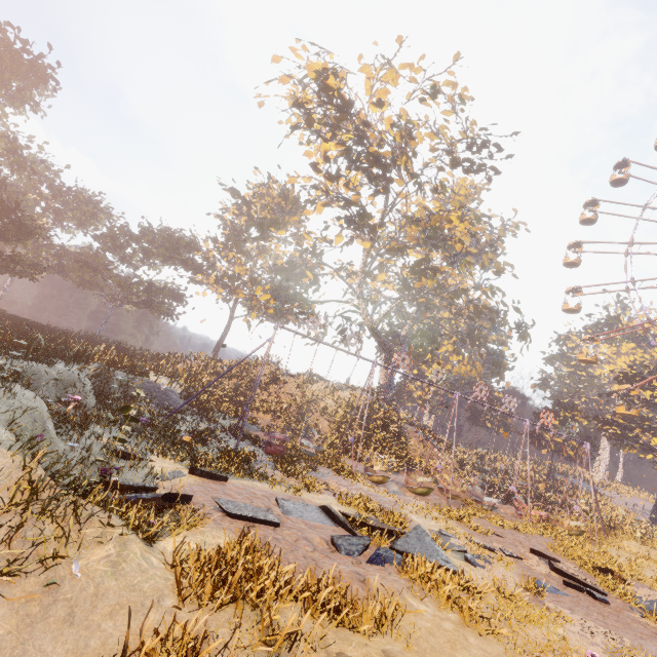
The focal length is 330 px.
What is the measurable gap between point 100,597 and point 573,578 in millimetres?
14995

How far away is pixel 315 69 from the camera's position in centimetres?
1898

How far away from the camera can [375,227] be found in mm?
27359

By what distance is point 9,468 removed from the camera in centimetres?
502

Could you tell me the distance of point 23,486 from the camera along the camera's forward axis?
4.82 metres

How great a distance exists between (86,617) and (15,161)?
44.1 meters

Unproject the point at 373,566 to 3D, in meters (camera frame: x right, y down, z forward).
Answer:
(1.06, 5.63, 7.79)

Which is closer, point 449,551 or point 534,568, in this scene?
point 449,551

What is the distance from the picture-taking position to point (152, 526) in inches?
234

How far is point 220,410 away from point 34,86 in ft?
129

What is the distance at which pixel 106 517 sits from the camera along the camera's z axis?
5141 mm

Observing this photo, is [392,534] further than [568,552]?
No

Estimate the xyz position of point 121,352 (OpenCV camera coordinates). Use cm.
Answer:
(-1802, 210, 2862)

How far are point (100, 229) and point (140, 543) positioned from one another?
57924 mm

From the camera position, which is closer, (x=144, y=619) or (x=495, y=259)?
(x=144, y=619)

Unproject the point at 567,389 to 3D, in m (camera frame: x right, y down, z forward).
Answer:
(51.22, 13.11, 70.50)

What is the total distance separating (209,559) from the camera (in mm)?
5008

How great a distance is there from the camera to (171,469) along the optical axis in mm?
9570

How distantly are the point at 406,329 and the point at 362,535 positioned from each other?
3154 centimetres

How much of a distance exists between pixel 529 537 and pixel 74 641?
64.3 ft

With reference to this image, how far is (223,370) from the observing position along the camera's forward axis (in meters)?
32.3

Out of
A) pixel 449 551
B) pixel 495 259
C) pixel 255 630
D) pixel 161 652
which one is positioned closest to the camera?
pixel 161 652

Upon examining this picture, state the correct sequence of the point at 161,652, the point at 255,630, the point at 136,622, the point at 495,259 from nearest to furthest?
the point at 161,652 < the point at 136,622 < the point at 255,630 < the point at 495,259
